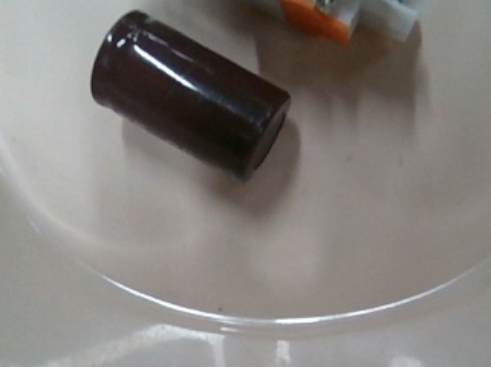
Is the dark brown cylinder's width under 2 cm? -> no
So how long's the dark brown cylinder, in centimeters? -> about 6.4 cm
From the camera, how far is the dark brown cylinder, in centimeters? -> about 19.2 cm
